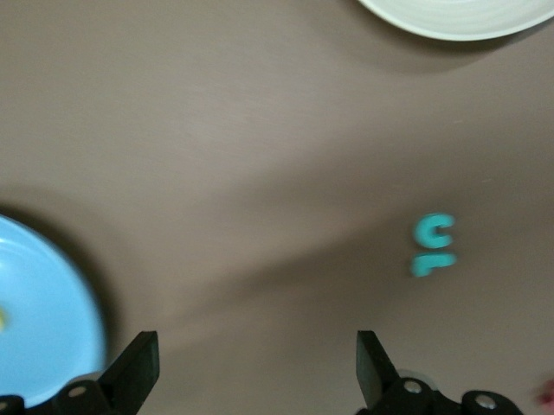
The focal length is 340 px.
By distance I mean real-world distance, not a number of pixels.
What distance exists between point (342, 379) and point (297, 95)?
8.93 inches

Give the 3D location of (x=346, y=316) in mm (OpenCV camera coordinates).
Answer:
(53, 83, 264)

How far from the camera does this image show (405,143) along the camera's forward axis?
0.775 feet

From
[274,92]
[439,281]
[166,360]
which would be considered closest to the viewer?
[274,92]

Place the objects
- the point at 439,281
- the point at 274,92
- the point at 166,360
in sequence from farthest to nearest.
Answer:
the point at 166,360 > the point at 439,281 > the point at 274,92

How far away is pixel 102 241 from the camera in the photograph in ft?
0.849

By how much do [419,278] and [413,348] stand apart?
60mm

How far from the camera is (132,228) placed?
0.256 metres

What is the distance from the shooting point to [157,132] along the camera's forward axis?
0.241 meters

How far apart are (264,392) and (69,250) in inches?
7.70

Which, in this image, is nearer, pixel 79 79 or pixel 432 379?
pixel 79 79

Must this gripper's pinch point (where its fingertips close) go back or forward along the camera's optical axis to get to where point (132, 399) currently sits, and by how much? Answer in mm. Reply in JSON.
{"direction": "back", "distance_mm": 42}

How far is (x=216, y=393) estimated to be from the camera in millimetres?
281

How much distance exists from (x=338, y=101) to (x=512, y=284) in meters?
0.191

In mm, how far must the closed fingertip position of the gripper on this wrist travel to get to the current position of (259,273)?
96

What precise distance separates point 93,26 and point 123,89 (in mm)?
45

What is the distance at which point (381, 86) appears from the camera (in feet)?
0.753

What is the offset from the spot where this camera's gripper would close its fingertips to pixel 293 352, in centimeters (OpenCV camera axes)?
(2.1, 5.2, 10.7)

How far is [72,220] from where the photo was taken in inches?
10.09

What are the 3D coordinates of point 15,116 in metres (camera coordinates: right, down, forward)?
(-0.193, -0.069, 0.243)

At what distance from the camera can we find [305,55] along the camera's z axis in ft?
0.747

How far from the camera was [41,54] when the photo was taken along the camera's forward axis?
234 millimetres

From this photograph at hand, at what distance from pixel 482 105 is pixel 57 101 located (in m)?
0.300

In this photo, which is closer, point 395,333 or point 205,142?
point 205,142

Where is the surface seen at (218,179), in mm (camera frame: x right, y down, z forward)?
(-45, -23, 246)

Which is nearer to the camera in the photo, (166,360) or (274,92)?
(274,92)

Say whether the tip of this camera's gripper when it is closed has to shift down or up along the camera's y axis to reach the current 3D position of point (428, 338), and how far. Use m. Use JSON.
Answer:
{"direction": "down", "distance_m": 0.039}
